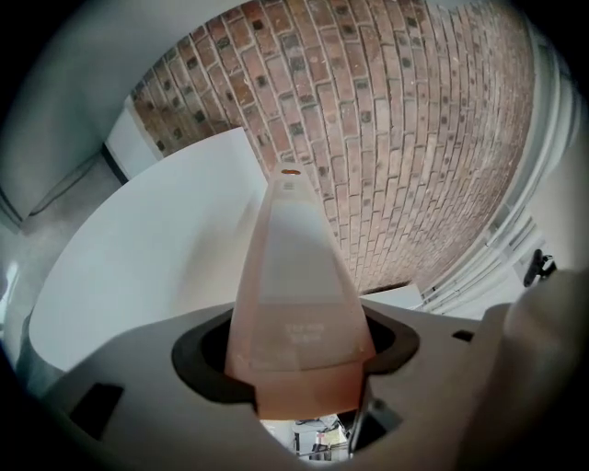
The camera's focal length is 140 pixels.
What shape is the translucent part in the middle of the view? A long wedge, narrowing towards its far end
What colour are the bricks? The bricks are mostly reddish brown, with some darker patches.
how far away is the spot at (292, 266) from the camera in this shot approx. 100 millimeters
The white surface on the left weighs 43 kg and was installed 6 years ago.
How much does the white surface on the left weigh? The white surface on the left weighs 43 kg.
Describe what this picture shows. A fisheye view from a gripper shows a translucent, pinkish-orange tapered part in front of a smooth white surface, with a brick surface beyond it.
